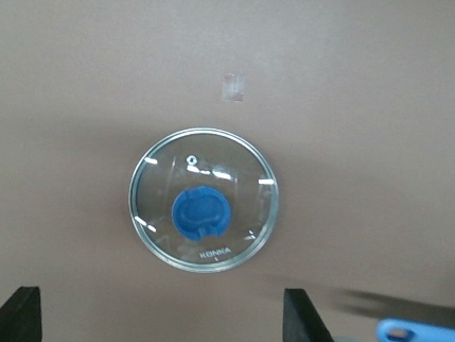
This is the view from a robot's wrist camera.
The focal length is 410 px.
Q: Looking at the lid at pixel <204, 189> and the blue knob at pixel <202, 210>, which would measure shorter in length if you took a ruler to it?
A: The blue knob.
Q: Tell me the move, in the camera's own directions (left/right, up/down, forward/back), that brings the blue knob at pixel <202, 210> to where the lid at pixel <204, 189> is.
A: Right 0.1 in / up 0.9 in / back 0.2 in.
